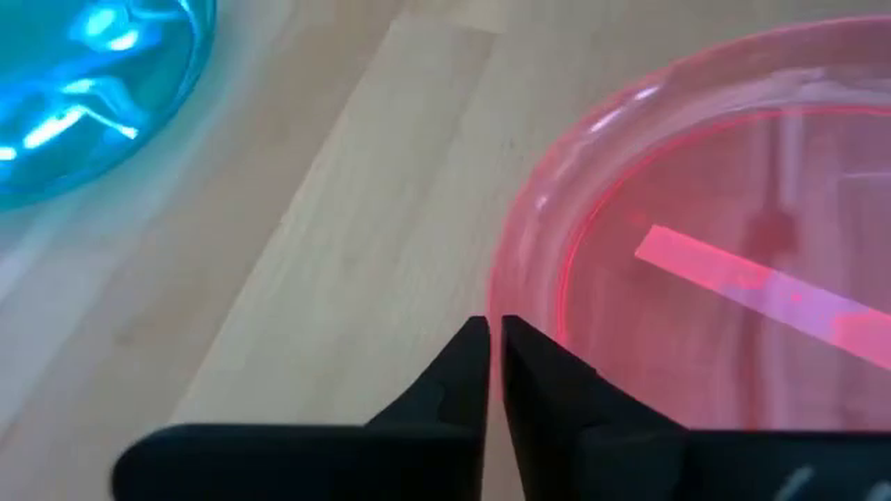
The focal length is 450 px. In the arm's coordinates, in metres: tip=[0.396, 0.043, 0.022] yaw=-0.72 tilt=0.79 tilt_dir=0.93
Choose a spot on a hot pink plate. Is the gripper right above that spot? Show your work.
Hot pink plate: pixel (694, 255)
Where the gripper would land: (490, 360)
Offset right in the image ≈ 0.063 m
Offset up in the image ≈ 0.028 m
Image right, in the arm's axes = (cos(yaw), sin(yaw)) = (cos(-0.72), sin(-0.72)) = (0.752, -0.659)
Image up, in the arm's axes = (-sin(yaw), cos(yaw)) = (0.659, 0.752)
Move = offset right * image right + offset up * image up = 0.063 * (0.752, -0.659) + 0.028 * (0.659, 0.752) = (0.066, -0.020) m
New position = tip + move = (0.396, 0.043) + (0.066, -0.020) = (0.462, 0.023) m
Length of the move = sqrt(0.066^2 + (-0.020)^2) = 0.069 m
Lined up (within 0.02 m)? 0.069 >= 0.02, so no
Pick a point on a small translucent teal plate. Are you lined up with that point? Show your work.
Small translucent teal plate: pixel (103, 57)
Where the gripper would land: (490, 360)
Offset right in the image ≈ -0.167 m
Offset up in the image ≈ 0.134 m
Image right, in the arm's axes = (cos(yaw), sin(yaw)) = (cos(-0.72), sin(-0.72)) = (0.752, -0.659)
Image up, in the arm's axes = (-sin(yaw), cos(yaw)) = (0.659, 0.752)
Move = offset right * image right + offset up * image up = -0.167 * (0.752, -0.659) + 0.134 * (0.659, 0.752) = (-0.037, 0.211) m
New position = tip + move = (0.396, 0.043) + (-0.037, 0.211) = (0.359, 0.254) m
Length of the move = sqrt((-0.037)^2 + 0.211^2) = 0.214 m
Lined up (within 0.02 m)? 0.214 >= 0.02, so no
